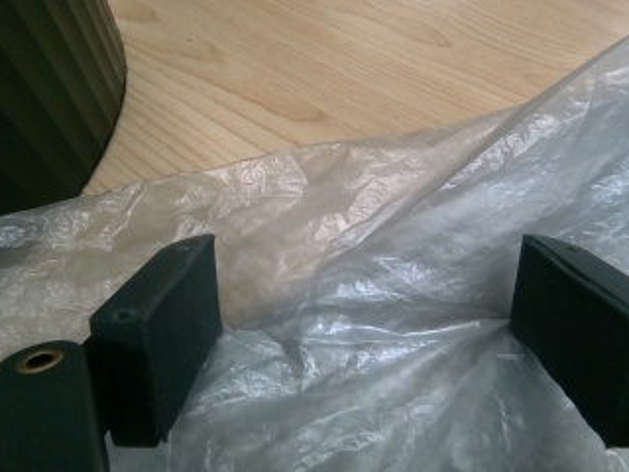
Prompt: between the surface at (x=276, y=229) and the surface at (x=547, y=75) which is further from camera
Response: the surface at (x=547, y=75)

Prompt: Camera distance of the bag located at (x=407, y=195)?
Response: 11.5cm

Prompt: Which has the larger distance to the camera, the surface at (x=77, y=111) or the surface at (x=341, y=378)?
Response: the surface at (x=77, y=111)

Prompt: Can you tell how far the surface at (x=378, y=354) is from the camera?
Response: 8.5cm

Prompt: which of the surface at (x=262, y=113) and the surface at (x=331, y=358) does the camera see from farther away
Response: the surface at (x=262, y=113)

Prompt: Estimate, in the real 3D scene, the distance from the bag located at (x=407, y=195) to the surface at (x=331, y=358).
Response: 5.1cm

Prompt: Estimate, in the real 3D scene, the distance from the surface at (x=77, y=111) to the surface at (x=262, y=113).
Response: 5.2cm

